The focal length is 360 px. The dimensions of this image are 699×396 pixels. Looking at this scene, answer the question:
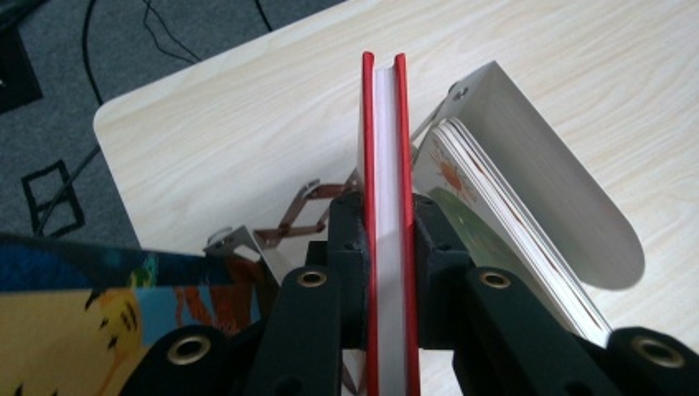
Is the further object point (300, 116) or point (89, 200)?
point (89, 200)

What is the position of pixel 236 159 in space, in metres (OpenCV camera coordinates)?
(-0.109, -0.037, 0.345)

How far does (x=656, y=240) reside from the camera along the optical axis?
341 millimetres

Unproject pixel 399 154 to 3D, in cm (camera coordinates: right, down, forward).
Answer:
(1.4, -1.2, 9.8)

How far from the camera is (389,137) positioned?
100 millimetres

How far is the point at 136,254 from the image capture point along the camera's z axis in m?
0.122

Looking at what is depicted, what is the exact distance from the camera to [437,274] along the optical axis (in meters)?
0.078

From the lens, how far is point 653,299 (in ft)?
1.071

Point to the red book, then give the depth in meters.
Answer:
[384,205], 0.093 meters

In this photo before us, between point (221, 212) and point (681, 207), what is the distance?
44.7cm

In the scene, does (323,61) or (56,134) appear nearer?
(323,61)

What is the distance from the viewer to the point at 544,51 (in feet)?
1.285

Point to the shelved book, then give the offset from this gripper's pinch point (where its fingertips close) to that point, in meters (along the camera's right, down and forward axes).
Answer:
[495, 230], offset (0.081, 0.013, 0.109)

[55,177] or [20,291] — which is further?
[55,177]

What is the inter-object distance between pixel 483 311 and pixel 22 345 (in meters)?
0.092

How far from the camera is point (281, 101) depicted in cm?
36.2

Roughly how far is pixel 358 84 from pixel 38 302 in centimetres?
33.4

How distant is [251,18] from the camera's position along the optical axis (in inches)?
45.00

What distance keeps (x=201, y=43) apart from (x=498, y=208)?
3.804 feet
